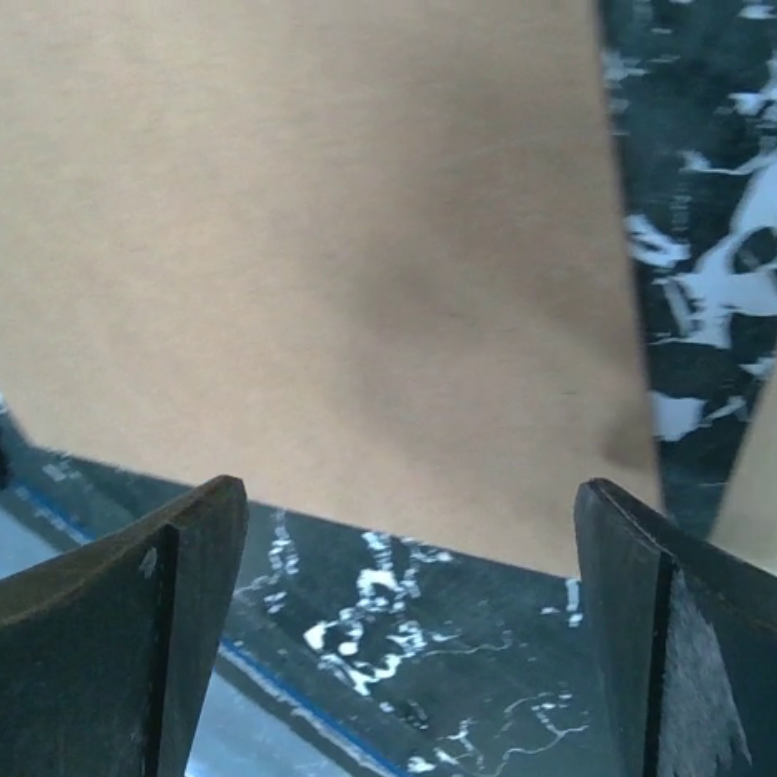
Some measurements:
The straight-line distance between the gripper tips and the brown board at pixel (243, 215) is 7.6 centimetres.
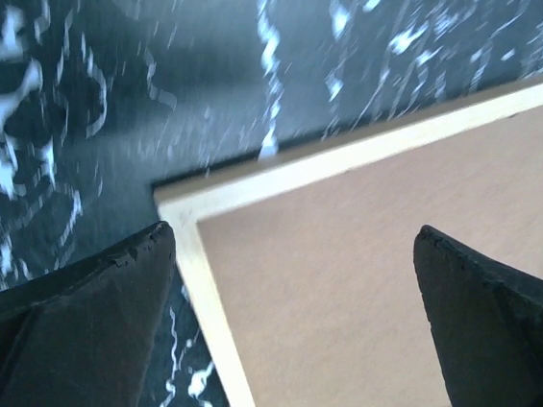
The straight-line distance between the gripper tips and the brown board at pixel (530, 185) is 24.6 centimetres.
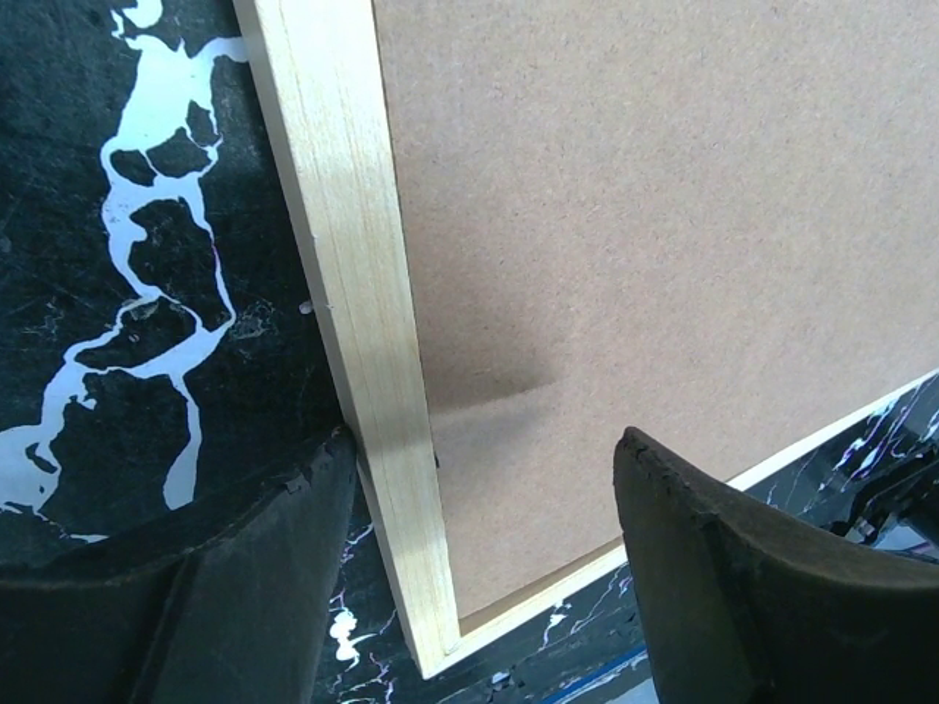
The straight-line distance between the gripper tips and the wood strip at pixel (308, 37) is 9.0 centimetres.
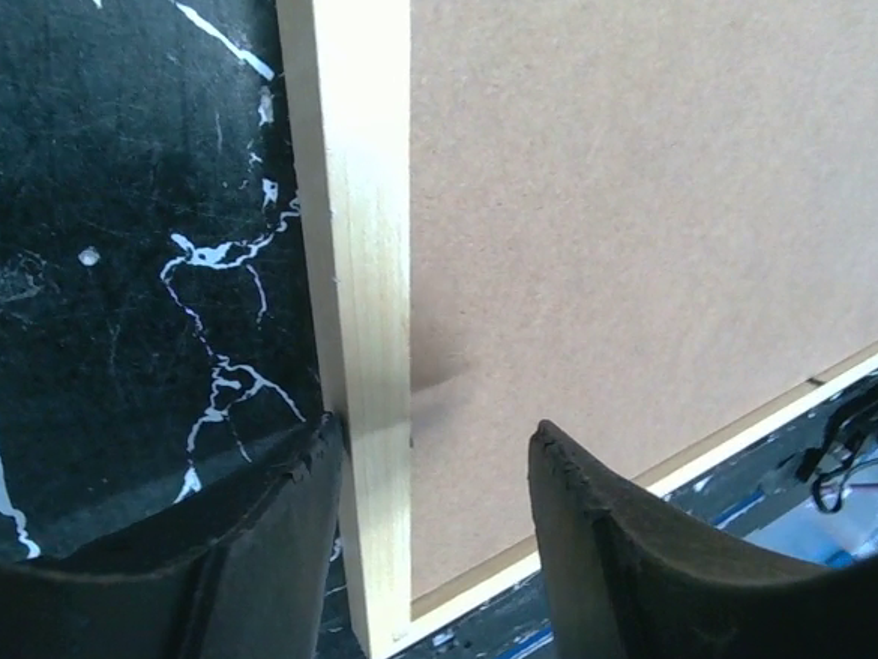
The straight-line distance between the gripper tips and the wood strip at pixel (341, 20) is 8.7 centimetres.
